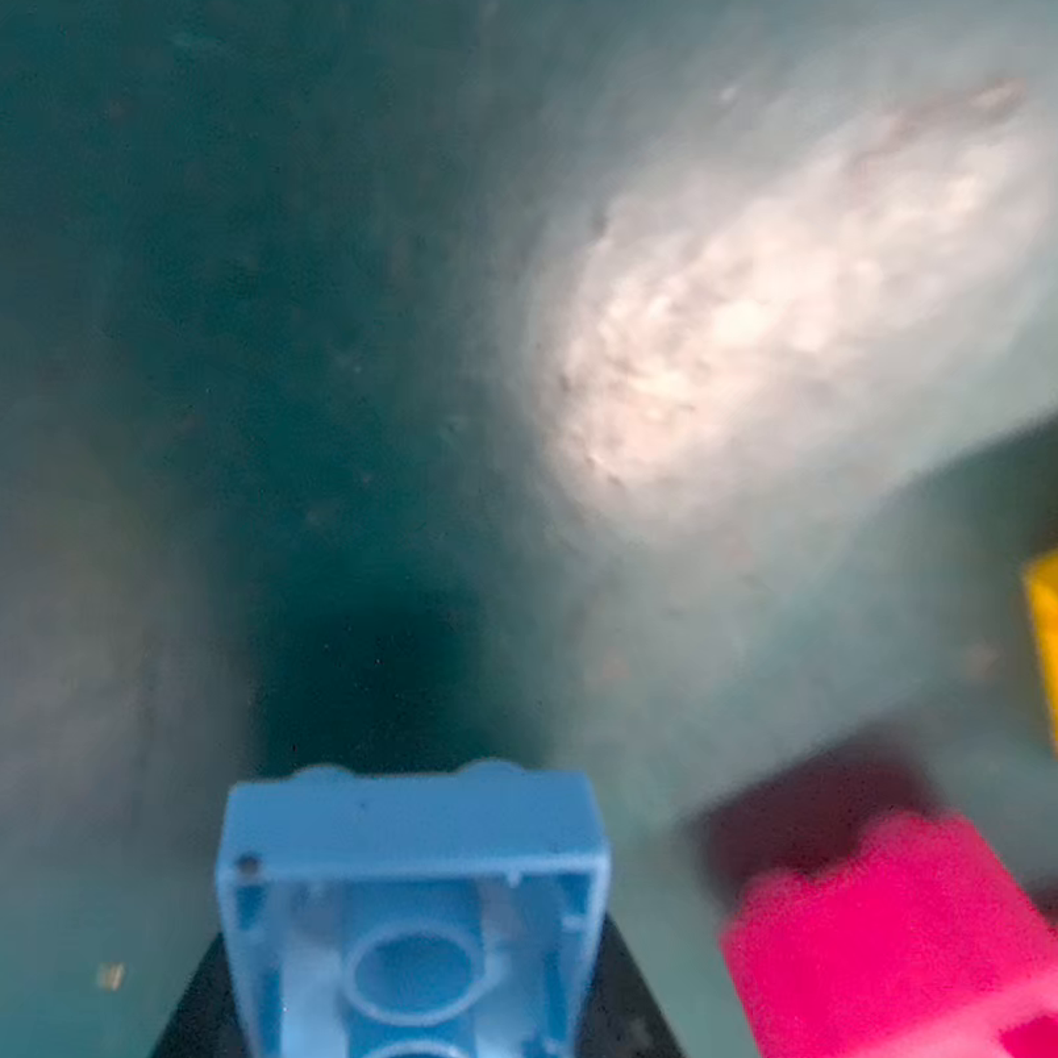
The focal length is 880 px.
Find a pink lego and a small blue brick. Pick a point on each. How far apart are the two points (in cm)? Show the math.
Pink lego: at (929, 1021), depth ≈ 9.2 cm
Small blue brick: at (429, 1006), depth ≈ 7.5 cm
Gap in the image plane ≈ 5.4 cm
Depth gap = 9.2 − 7.5 = 1.7 cm
Total distance = √(gap in the image plane² + depth gap²) = √(5.4² + 1.7²) = 5.7 cm
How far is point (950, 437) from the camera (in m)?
0.09
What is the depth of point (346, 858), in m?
0.07
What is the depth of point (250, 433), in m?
0.08
